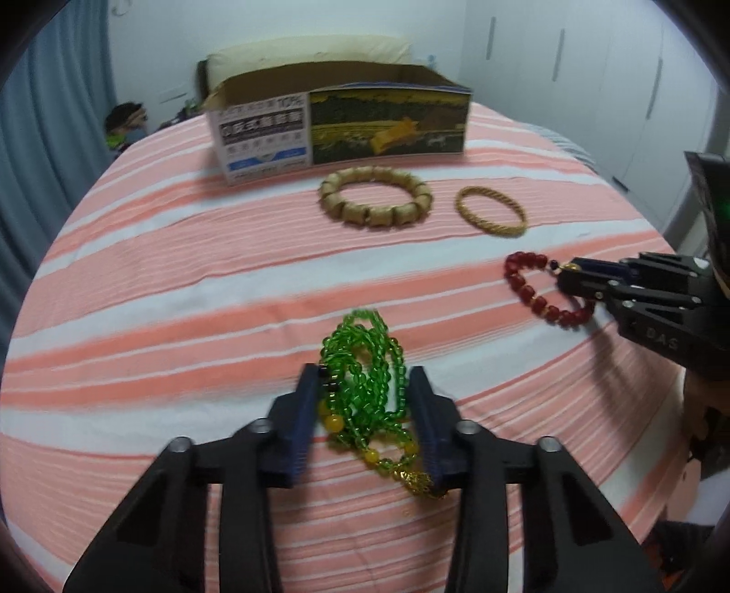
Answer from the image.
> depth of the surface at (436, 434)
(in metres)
Maybe 0.075 metres.
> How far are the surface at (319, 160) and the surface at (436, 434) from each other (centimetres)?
I get 25.9 centimetres.
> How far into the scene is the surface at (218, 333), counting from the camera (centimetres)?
About 13.7 centimetres.
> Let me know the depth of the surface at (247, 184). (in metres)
Close to 0.234 metres.
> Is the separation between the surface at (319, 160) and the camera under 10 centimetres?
no
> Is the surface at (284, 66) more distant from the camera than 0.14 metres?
yes
